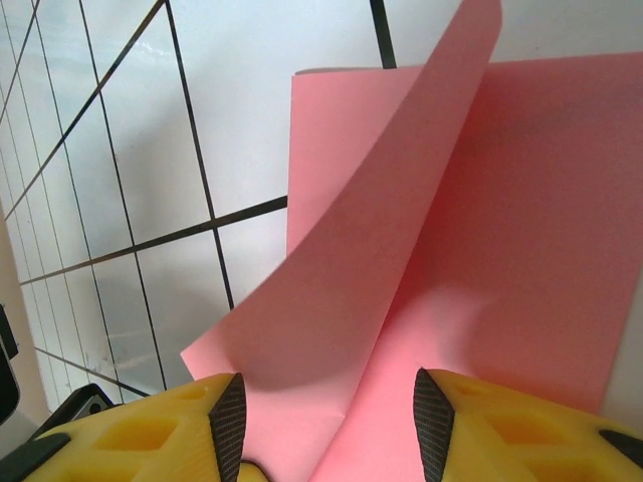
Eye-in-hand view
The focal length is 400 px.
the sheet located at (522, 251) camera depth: 8.5 cm
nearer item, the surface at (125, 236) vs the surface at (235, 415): the surface at (235, 415)
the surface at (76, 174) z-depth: 30.1 cm
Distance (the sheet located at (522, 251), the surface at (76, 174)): 32.1 cm
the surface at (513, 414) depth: 7.0 cm
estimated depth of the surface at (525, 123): 8.0 cm
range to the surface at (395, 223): 8.3 cm
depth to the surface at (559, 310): 8.2 cm
